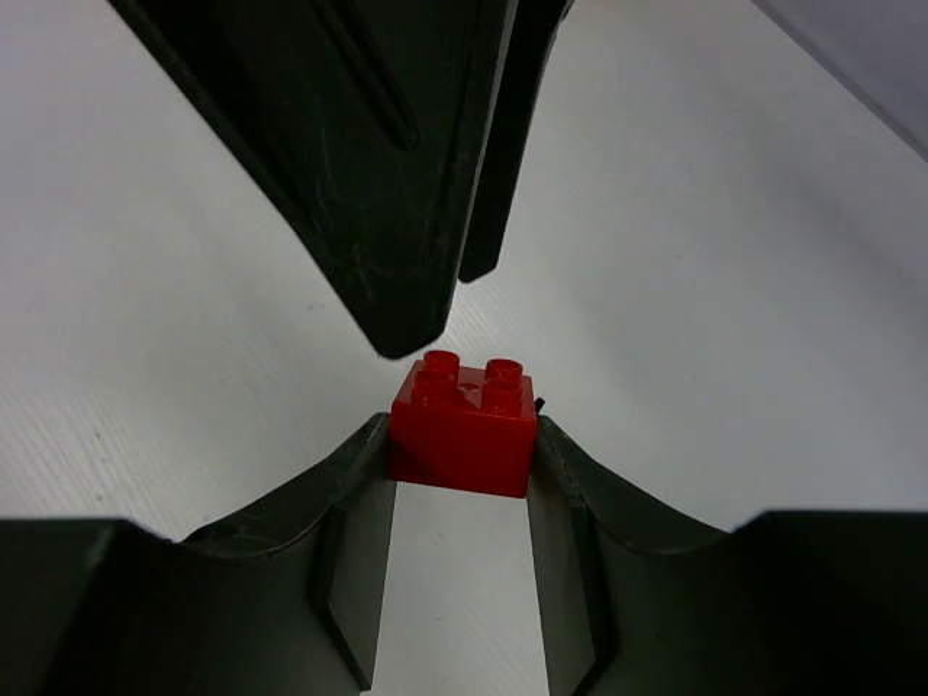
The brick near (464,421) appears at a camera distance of 12.2 cm.
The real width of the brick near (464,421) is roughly 3.1 cm.
